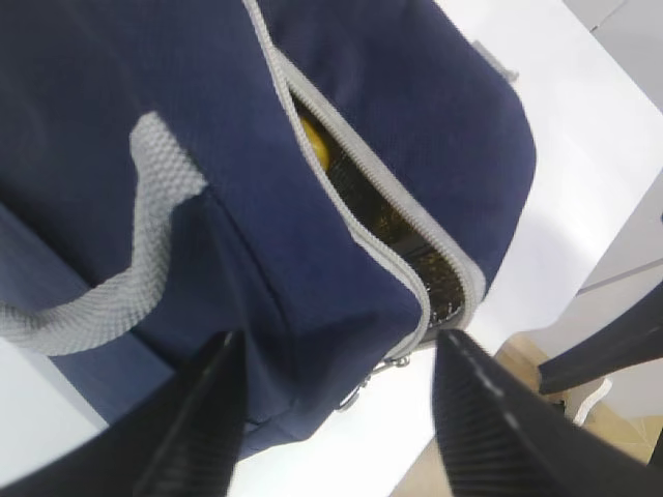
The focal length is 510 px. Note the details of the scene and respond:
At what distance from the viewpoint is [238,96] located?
0.107 metres

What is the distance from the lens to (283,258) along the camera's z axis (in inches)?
4.49

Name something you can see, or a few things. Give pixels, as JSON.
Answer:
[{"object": "grey handle", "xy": [125, 281]}]

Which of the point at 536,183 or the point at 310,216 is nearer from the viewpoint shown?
the point at 310,216

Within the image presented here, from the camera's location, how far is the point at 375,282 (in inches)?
5.09

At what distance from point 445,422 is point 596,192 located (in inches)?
17.96

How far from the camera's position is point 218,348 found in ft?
0.341

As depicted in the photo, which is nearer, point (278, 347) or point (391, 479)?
point (278, 347)

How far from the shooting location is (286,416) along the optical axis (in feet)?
0.482

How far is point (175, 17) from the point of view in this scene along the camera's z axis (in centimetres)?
10.0

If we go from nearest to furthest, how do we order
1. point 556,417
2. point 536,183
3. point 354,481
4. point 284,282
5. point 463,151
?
point 556,417
point 284,282
point 463,151
point 354,481
point 536,183

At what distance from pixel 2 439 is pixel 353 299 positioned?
196 millimetres

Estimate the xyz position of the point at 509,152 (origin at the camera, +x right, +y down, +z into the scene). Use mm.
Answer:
(59, -27, 171)

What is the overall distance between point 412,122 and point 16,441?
0.220m

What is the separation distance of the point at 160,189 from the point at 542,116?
485mm

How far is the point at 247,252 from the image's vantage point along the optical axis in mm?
110

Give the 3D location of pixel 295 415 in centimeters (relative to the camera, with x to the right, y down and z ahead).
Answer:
(-1.0, 5.2, 14.4)

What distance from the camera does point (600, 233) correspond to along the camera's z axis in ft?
1.543
